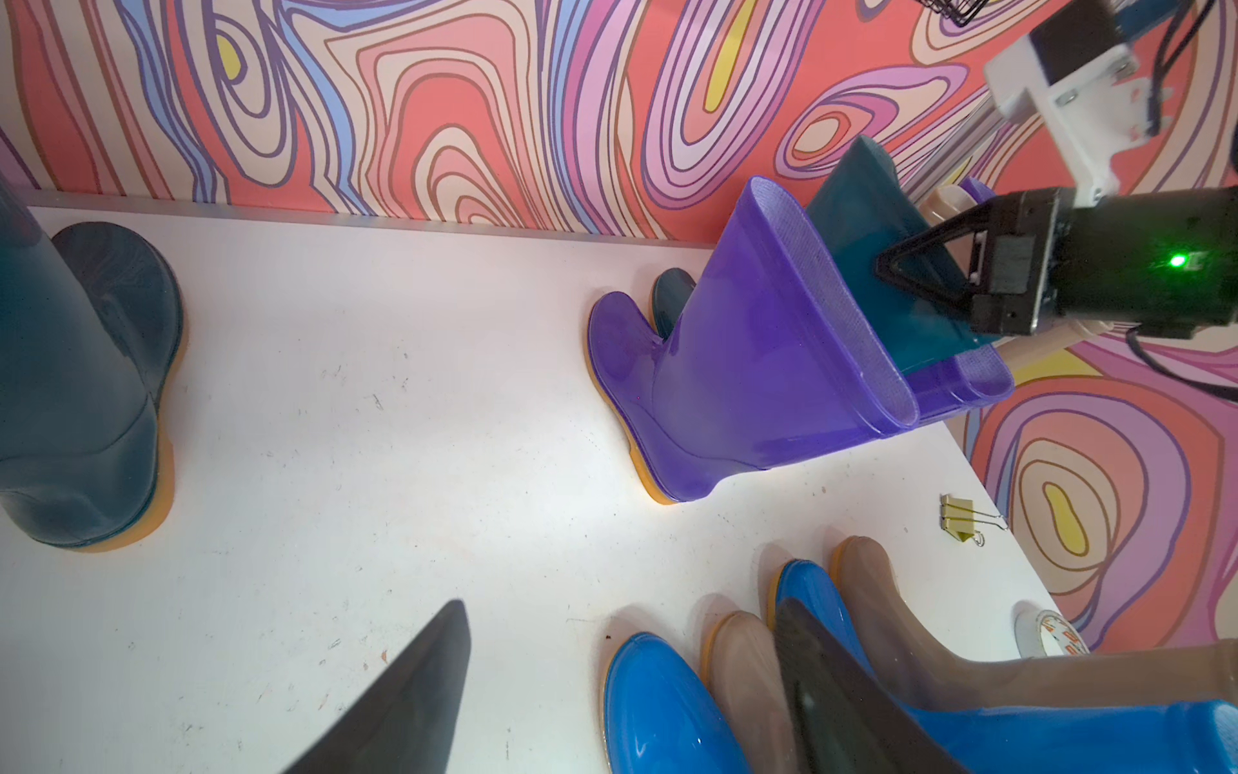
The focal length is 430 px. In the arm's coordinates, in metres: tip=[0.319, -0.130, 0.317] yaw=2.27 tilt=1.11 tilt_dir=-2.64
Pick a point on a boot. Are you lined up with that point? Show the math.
Boot: at (771, 382)
Spot straight below the gripper: (473, 679)
Error right in the image: about 0.143 m
Error up in the image: about 0.151 m
Image right, in the arm's axes = (cos(yaw), sin(yaw)) = (cos(2.27), sin(2.27)) = (-0.644, 0.765)
Image up, in the arm's axes = (-sin(yaw), cos(yaw)) = (-0.765, -0.644)
Move = error right * image right + error up * image up = 0.143 * (-0.644, 0.765) + 0.151 * (-0.765, -0.644) = (-0.208, 0.012) m
New position = tip + move = (0.319, -0.130) + (-0.208, 0.012) = (0.111, -0.118) m
Length of the move = sqrt((-0.208)^2 + 0.012^2) = 0.208 m
Lined up (within 0.02 m)? 0.208 >= 0.02, so no
